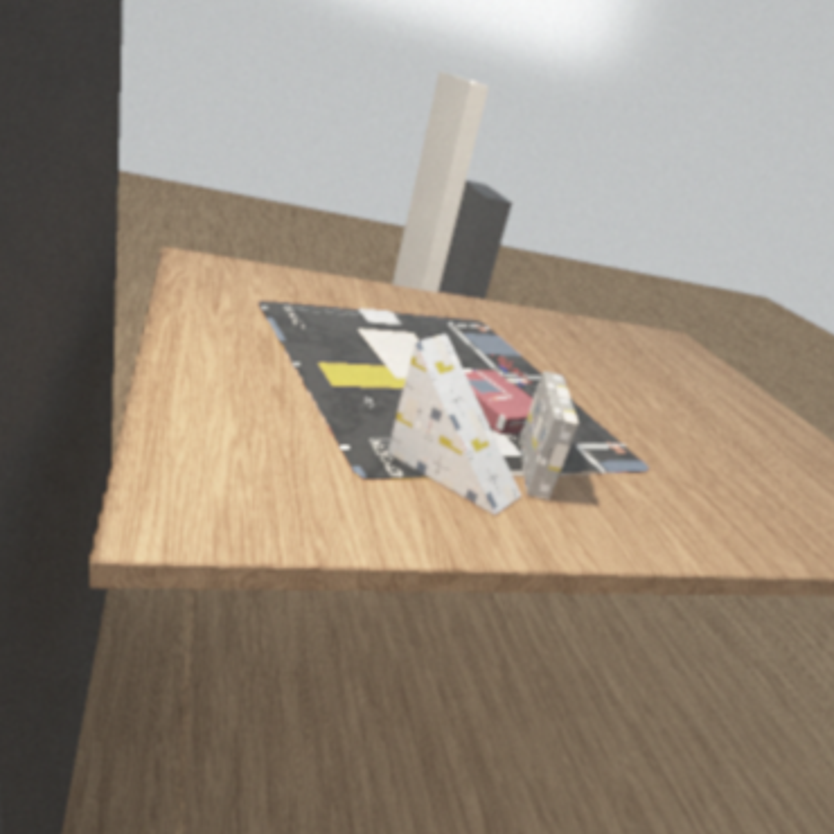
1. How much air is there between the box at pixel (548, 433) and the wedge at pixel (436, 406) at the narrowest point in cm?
0.7
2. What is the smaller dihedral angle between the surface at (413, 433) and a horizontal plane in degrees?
90
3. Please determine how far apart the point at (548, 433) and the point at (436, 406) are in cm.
11.9
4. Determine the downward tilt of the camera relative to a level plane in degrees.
26
